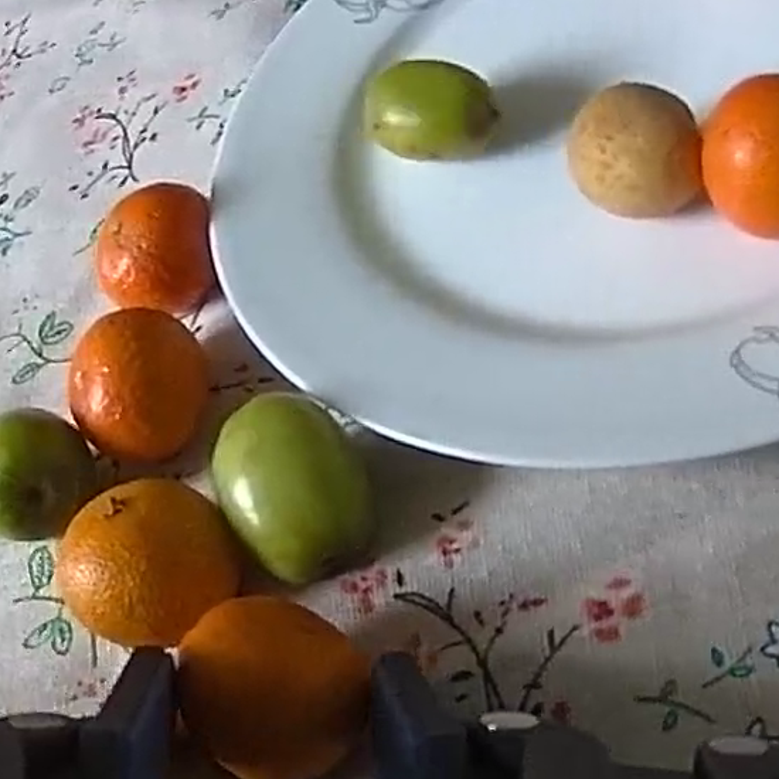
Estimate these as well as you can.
Q: Which side of the photo, bottom or top, should a crop start from so that the small orange at 772,155 disappears before the green fruit at 292,487?
(a) top
(b) bottom
A: a
Q: If the small orange at 772,155 were spun around to face directly away from the green fruit at 292,487, which side of the picture would it be facing, left or right?
(a) right
(b) left
A: a
Q: Dragging the mouse pointer from the green fruit at 292,487 to the small orange at 772,155 in this image, which way would it move, left or right?
(a) left
(b) right
A: b
